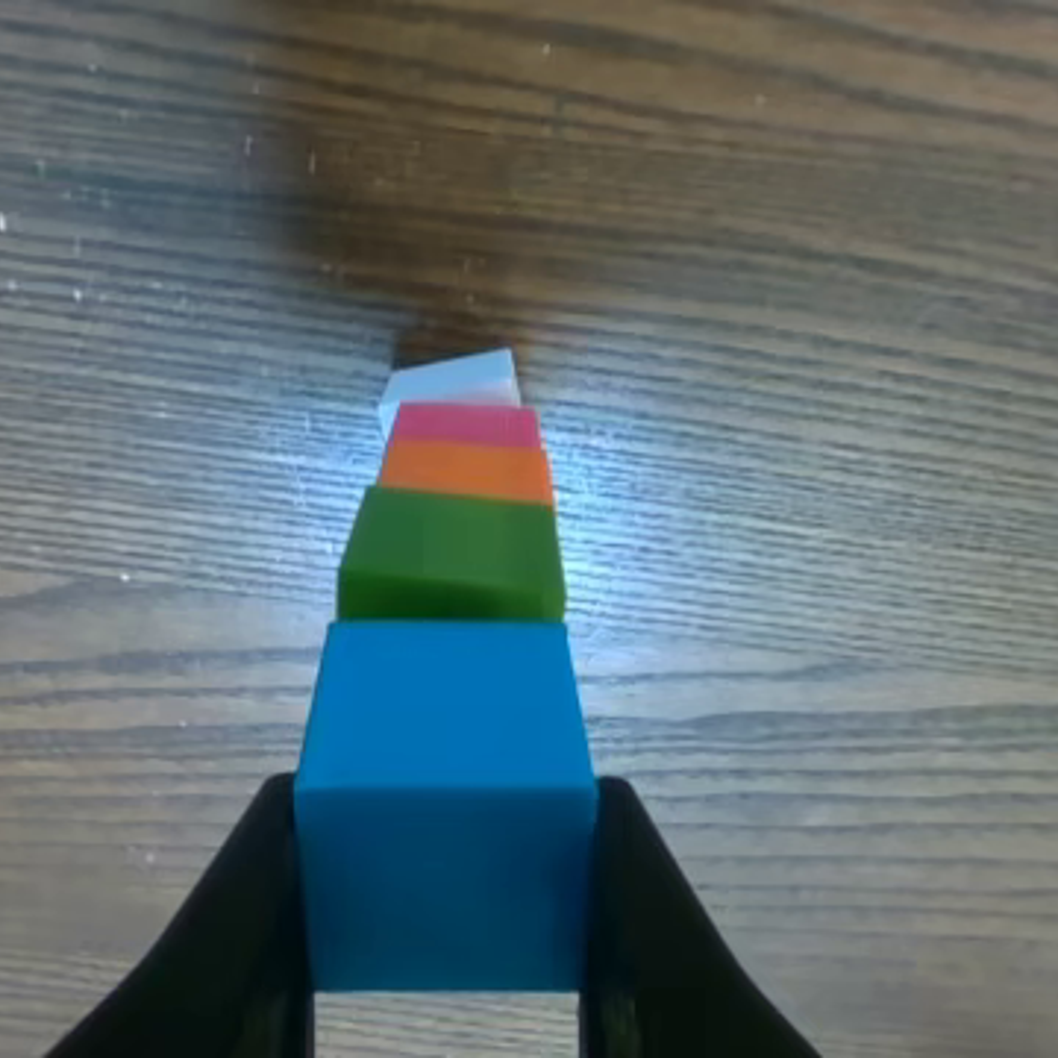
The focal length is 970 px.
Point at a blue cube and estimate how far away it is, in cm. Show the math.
Pixel: (442, 777)
Edge pixels: (295, 805), (595, 805)
Size in the image = 595 - 295 = 300 px
True size ≈ 2.6 cm
Distance from the camera = focal length · true size / size in the image = 970 · 2.6 / 300 = 8.4 cm
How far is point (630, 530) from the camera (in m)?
0.21
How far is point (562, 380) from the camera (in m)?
0.20
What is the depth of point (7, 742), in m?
0.24
